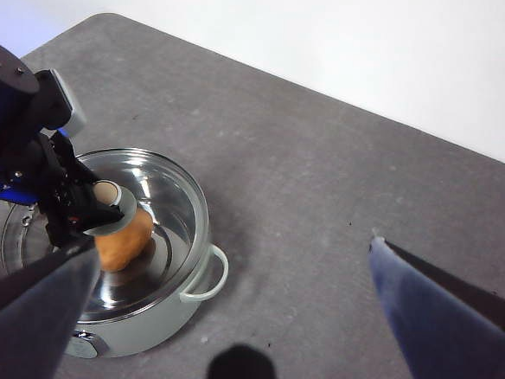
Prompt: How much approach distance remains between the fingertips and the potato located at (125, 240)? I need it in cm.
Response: 31.8

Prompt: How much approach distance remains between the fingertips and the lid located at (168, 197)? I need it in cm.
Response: 37.2

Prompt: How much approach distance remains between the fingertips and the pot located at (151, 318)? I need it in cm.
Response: 22.6

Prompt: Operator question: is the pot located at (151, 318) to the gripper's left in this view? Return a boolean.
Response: True

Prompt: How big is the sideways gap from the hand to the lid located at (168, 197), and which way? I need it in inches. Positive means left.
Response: +3.6

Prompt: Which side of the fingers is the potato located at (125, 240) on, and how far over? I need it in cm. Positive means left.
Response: +13.9

